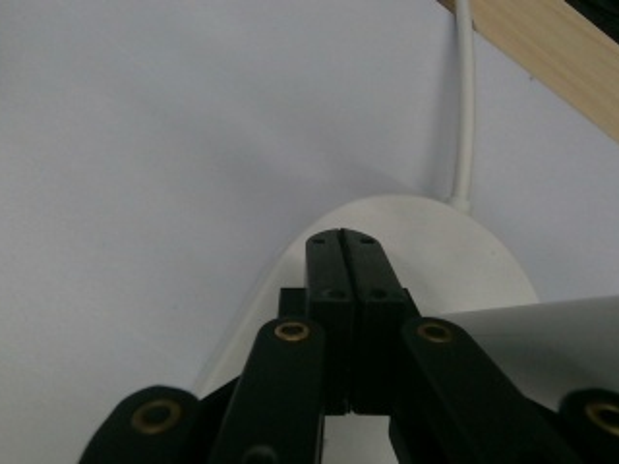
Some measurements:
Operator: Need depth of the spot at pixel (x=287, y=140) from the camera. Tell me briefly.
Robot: It's about 165 mm away.
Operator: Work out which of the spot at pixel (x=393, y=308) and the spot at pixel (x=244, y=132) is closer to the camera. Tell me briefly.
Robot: The spot at pixel (x=393, y=308) is nearer the lens.
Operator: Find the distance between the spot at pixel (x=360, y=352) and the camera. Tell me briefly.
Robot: Somewhere near 76 mm.
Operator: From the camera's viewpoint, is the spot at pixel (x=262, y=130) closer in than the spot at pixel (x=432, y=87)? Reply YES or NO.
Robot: YES
